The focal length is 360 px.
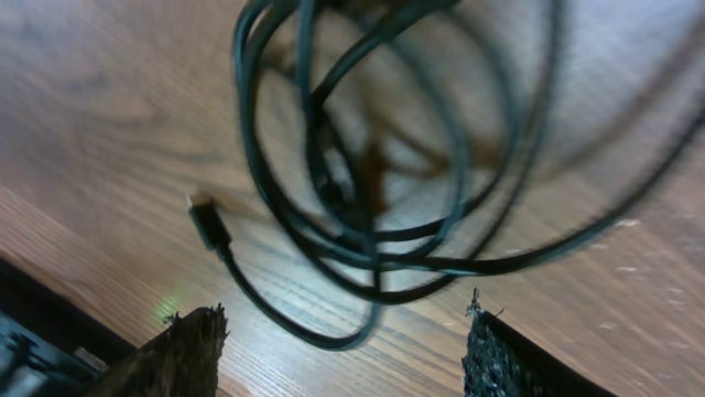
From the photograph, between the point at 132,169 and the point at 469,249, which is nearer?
the point at 469,249

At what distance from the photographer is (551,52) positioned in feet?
0.34

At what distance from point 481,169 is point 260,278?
12.5cm

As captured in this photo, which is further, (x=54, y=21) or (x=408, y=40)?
(x=54, y=21)

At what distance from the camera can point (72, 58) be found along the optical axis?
0.521ft

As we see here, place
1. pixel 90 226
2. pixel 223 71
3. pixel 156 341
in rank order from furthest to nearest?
pixel 90 226
pixel 223 71
pixel 156 341

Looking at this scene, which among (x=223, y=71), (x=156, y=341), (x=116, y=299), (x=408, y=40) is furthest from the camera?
(x=116, y=299)

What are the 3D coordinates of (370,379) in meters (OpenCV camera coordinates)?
(0.012, 0.105, 0.203)

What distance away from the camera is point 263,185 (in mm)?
156

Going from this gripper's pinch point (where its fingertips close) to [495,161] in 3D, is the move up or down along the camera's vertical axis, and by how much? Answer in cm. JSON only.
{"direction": "up", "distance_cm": 4.7}

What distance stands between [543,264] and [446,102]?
74 millimetres

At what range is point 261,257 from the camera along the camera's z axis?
7.18 inches

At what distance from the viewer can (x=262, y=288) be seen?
193 millimetres

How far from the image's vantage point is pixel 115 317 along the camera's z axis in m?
0.26

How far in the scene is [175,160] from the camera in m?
0.17

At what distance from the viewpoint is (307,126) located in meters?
0.14

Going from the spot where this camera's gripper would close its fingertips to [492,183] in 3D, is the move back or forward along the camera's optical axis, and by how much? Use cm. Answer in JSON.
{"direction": "forward", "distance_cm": 3.3}

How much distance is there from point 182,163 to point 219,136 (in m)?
0.03

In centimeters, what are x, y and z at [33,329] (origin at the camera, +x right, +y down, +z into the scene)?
(-22.0, 9.2, 24.7)

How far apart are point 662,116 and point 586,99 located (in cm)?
2.1

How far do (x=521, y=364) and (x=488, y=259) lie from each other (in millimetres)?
78

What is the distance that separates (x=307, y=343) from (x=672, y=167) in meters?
0.18

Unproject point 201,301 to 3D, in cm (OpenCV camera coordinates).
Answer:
(-9.1, 6.4, 21.7)

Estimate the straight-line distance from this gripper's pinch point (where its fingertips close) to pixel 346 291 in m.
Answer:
0.08

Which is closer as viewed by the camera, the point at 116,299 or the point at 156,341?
the point at 156,341

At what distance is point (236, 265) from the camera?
0.624 feet

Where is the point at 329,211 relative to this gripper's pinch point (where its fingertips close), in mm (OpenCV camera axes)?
(-8, -29, 54)
